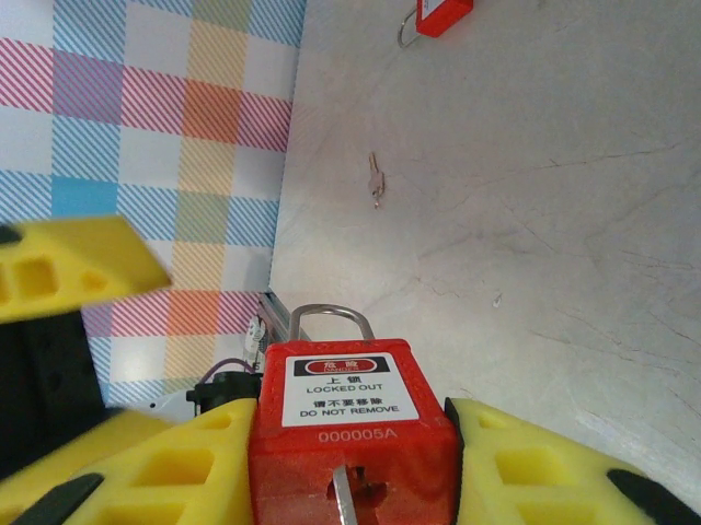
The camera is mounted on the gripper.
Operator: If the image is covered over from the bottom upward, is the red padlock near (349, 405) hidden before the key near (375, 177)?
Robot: yes
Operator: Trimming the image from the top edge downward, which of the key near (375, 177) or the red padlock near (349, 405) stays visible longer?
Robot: the red padlock
